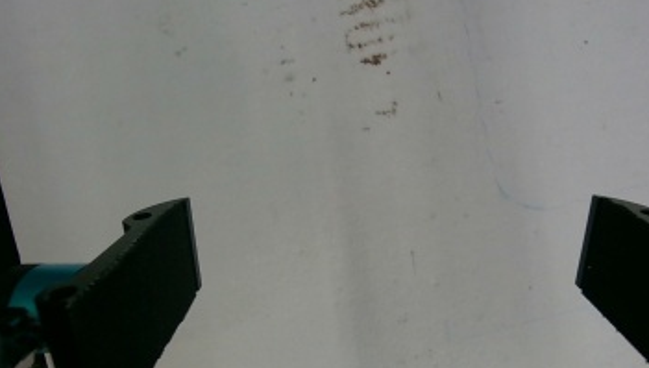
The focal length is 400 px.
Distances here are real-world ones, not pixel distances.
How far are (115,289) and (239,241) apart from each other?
0.187 m

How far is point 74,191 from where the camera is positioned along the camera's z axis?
252mm

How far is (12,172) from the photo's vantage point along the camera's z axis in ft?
0.823

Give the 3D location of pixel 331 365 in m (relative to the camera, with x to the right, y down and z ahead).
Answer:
(0.005, 0.118, 0.259)

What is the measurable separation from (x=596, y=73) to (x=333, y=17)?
177mm

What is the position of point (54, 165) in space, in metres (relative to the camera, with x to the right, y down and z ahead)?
(-0.165, -0.011, 0.251)

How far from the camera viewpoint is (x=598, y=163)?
0.848ft

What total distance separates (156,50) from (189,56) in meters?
0.020

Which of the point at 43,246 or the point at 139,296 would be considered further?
the point at 43,246

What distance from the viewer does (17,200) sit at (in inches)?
9.90

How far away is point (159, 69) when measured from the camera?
25.0 centimetres

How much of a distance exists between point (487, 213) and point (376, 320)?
3.96 inches

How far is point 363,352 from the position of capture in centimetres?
25.9

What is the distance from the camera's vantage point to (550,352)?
0.262 meters

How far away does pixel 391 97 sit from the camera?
25.3 cm

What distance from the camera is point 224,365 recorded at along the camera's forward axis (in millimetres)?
258

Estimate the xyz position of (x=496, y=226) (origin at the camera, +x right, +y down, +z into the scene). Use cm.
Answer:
(11.3, 2.8, 25.8)

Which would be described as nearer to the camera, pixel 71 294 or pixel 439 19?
pixel 71 294

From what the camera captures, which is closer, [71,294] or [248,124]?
[71,294]

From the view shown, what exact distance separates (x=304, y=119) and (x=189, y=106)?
7.1cm

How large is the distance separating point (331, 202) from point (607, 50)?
0.683 ft
